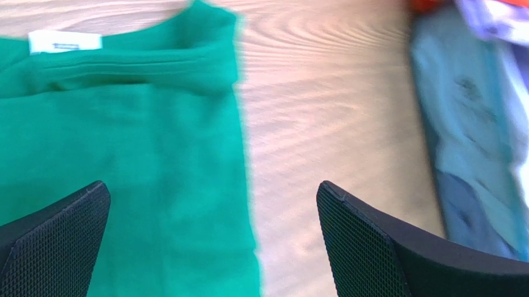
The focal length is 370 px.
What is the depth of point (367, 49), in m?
0.330
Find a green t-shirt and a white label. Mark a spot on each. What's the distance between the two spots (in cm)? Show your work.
Green t-shirt: at (1, 124), depth ≈ 17.1 cm
White label: at (49, 41), depth ≈ 18.4 cm
Gap in the image plane ≈ 4.6 cm
Depth gap = 18.4 - 17.1 = 1.3 cm
Total distance = √(gap in the image plane² + depth gap²) = √(4.6² + 1.3²) = 4.8 cm
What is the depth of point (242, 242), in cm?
24.8
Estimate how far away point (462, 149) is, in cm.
35.2
